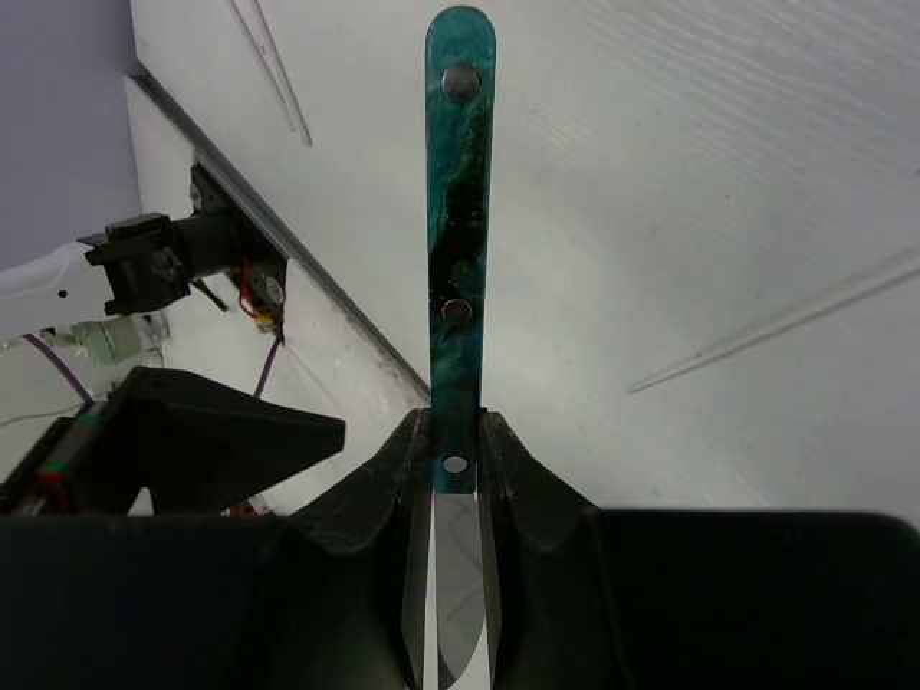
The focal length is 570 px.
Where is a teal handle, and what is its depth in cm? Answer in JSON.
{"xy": [462, 36], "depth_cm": 9.5}
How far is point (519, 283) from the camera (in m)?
0.337
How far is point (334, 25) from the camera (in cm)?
38.0
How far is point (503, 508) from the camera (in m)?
0.082
